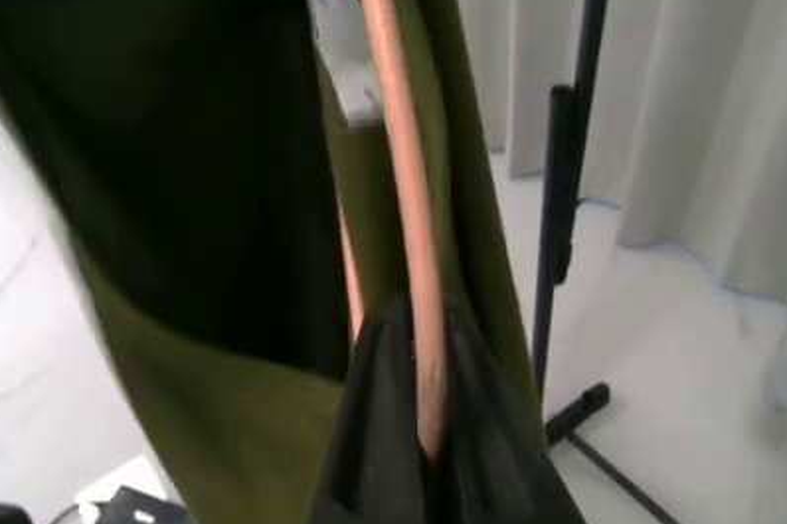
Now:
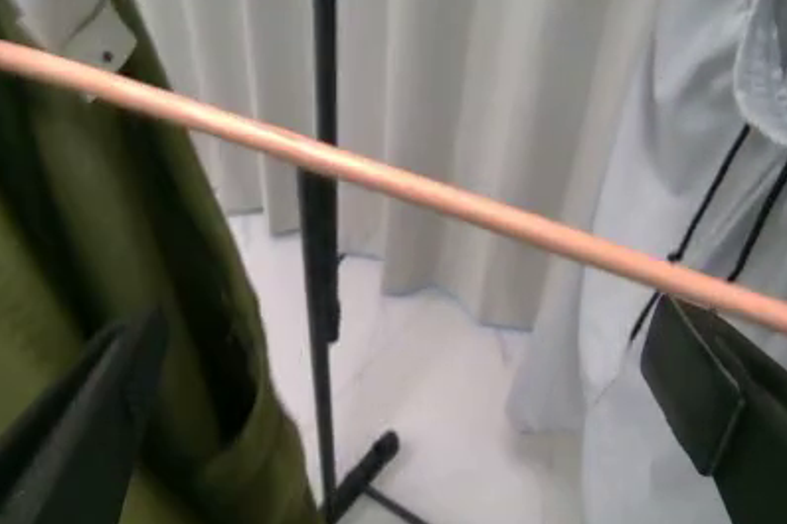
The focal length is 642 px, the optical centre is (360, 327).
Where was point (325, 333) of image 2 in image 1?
[552, 274]
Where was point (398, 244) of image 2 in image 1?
[641, 196]
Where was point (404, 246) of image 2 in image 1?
[649, 196]
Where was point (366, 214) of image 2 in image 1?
[612, 162]
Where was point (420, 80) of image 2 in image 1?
[696, 17]
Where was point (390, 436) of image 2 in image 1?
[602, 387]
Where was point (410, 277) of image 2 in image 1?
[650, 231]
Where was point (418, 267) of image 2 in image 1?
[660, 222]
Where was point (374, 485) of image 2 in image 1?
[577, 432]
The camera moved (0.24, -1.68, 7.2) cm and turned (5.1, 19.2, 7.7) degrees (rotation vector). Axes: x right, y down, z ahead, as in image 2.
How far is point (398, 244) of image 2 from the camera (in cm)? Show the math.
Match in image 1: (641, 196)
Lens distortion: small
With the camera's turn undone = (641, 196) rotated by (-5.1, -19.2, -7.7) degrees = (394, 243)
Parallax in x = 394 - 398 = -4 px, too small to triangulate
Depth ~ 152.5 cm
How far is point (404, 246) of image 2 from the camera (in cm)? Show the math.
Match in image 1: (649, 196)
Lens distortion: small
With the camera's turn undone = (649, 196) rotated by (-5.1, -19.2, -7.7) degrees = (401, 243)
Parallax in x = 401 - 404 = -3 px, too small to triangulate
Depth ~ 152.6 cm
